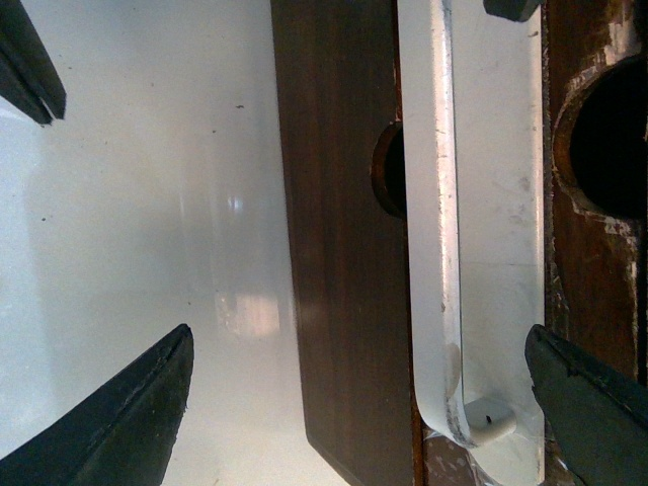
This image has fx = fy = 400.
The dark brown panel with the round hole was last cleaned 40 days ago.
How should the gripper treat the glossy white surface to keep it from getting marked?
Touch it gently, without scraping

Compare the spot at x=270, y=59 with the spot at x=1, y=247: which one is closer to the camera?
the spot at x=1, y=247

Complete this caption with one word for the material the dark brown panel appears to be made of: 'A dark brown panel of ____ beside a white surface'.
Wood

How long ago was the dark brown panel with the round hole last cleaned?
40 days ago

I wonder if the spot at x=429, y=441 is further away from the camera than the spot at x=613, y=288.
yes

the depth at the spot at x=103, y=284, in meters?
0.210 m

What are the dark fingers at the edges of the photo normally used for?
They are used to grip and hold objects.

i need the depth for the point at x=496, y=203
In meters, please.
0.118 m

